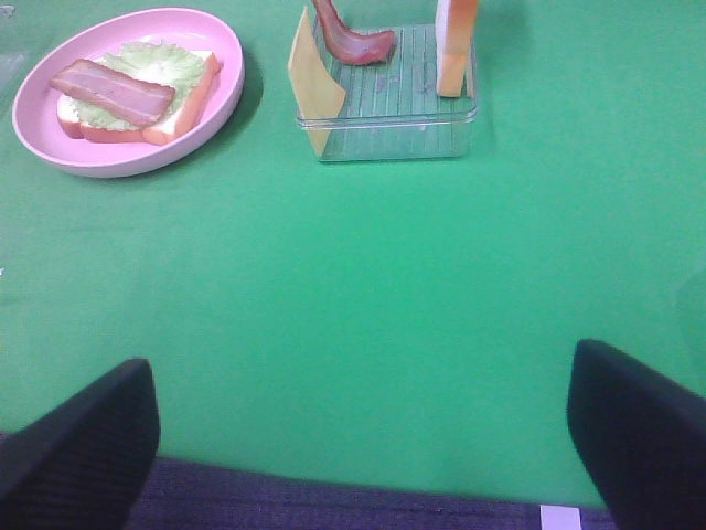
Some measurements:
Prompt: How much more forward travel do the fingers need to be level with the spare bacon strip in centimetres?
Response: 44.0 cm.

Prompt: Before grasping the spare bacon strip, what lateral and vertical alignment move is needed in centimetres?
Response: Move the gripper 1.3 cm right and 6.5 cm up.

